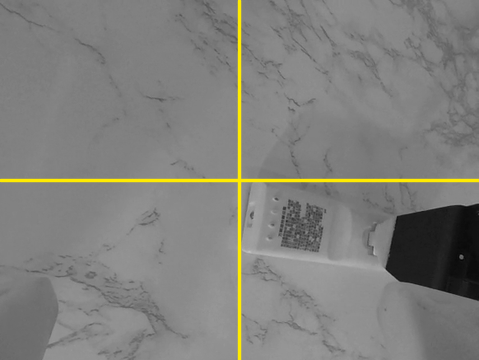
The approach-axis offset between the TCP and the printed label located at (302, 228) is 11.5 cm.
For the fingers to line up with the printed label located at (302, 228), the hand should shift 5.7 cm to the right.
